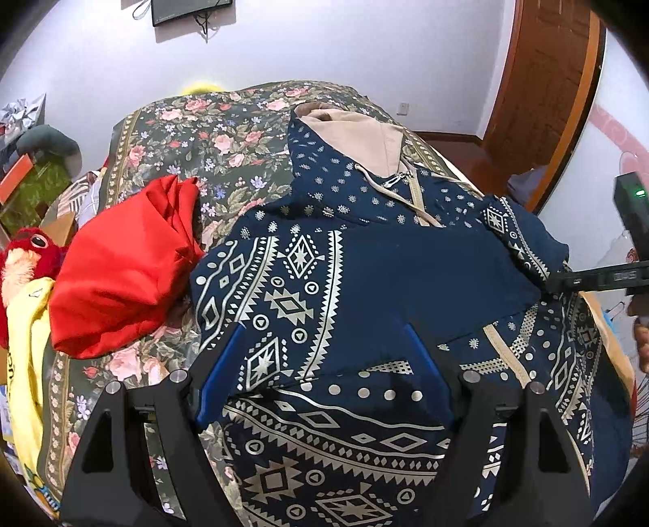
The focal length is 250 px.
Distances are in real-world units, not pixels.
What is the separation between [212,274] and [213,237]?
0.113m

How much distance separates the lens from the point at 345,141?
13.39 inches

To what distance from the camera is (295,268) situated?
219mm

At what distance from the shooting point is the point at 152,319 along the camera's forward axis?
218mm

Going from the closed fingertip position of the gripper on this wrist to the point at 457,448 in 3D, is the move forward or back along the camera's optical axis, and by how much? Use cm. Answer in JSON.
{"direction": "back", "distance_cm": 8.8}

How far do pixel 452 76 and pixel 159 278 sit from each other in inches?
77.96

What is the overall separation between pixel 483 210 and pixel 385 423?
0.315 metres

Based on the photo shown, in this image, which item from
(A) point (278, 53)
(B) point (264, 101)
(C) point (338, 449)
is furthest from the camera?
(A) point (278, 53)

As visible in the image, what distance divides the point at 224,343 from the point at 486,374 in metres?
0.188

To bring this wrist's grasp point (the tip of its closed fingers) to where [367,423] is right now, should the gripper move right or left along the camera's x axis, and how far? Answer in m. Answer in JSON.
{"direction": "right", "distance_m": 0.028}

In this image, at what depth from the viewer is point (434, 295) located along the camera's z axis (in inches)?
8.47

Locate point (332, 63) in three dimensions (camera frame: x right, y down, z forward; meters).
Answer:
(0.037, -1.092, 1.057)

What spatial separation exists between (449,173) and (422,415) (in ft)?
1.545

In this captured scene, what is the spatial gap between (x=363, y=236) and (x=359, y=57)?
139.7cm

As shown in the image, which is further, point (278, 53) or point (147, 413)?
point (278, 53)

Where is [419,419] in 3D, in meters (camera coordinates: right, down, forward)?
(0.064, 0.106, 0.134)

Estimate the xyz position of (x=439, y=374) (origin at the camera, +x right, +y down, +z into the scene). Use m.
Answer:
(0.040, 0.039, 0.074)

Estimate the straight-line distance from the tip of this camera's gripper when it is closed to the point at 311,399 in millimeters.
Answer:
65

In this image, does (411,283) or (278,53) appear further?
(278,53)

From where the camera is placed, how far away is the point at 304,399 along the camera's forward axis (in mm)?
153

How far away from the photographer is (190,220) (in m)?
0.268

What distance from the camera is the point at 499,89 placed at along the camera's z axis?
48.10 inches

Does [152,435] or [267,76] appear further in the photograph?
[267,76]

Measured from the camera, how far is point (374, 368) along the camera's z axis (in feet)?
0.543

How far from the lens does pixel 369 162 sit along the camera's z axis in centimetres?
31.7

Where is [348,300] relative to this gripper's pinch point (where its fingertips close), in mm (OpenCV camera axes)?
(19, -2, 75)

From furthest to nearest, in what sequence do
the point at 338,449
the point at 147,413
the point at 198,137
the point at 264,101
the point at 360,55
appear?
the point at 360,55
the point at 264,101
the point at 198,137
the point at 338,449
the point at 147,413
